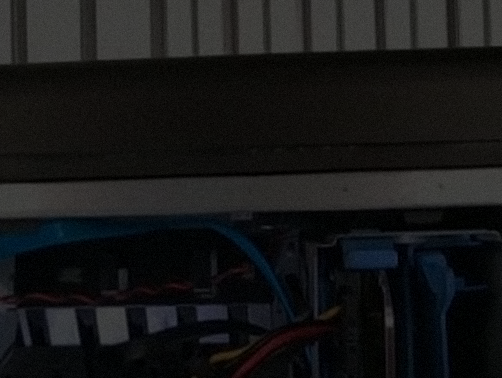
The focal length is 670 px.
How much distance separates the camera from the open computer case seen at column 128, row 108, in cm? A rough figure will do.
20

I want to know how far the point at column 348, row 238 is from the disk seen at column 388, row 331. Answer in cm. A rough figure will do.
3

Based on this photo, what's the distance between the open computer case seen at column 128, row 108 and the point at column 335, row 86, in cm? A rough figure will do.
6

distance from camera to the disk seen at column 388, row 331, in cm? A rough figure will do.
22

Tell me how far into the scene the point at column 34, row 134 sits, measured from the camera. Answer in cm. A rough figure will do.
20

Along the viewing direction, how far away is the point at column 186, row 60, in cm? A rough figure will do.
21

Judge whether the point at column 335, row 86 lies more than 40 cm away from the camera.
nope

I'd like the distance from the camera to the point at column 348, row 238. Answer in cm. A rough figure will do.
21

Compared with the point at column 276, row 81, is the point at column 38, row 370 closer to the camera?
nope

